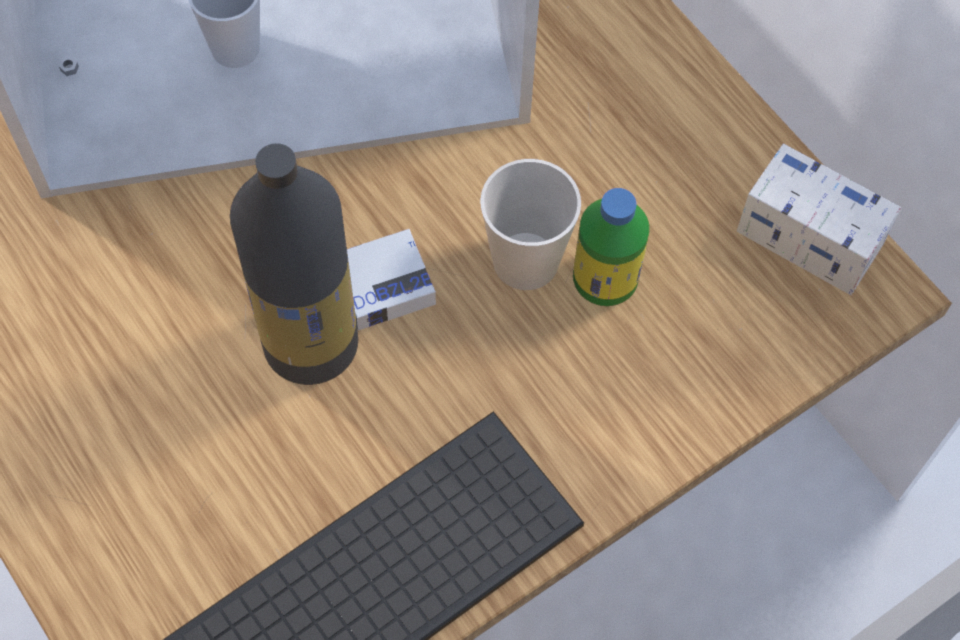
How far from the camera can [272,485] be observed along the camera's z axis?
4.549ft

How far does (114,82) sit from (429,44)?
1.028 ft

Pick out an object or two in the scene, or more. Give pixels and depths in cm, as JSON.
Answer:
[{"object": "bottle", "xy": [610, 248], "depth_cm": 137.9}, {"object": "box", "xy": [388, 279], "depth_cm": 144.7}]

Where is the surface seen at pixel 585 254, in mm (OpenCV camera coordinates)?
(94, -58, 1405)

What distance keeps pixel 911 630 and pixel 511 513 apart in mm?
343

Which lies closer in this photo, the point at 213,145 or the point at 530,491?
the point at 530,491

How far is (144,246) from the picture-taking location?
149.0cm

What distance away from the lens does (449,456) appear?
138.3cm

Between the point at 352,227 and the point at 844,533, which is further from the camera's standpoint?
the point at 844,533

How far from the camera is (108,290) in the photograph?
4.820 ft

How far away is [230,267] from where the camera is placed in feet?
4.861

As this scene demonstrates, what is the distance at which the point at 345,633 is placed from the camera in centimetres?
131.2

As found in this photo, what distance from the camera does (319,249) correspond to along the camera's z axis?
4.018 ft

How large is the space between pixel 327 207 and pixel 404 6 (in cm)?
44.7

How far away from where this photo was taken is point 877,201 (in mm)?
1440

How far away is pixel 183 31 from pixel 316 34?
0.438 feet

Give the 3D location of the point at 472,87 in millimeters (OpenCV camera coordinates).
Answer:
(-7, -229, 1561)

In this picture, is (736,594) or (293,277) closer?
(293,277)
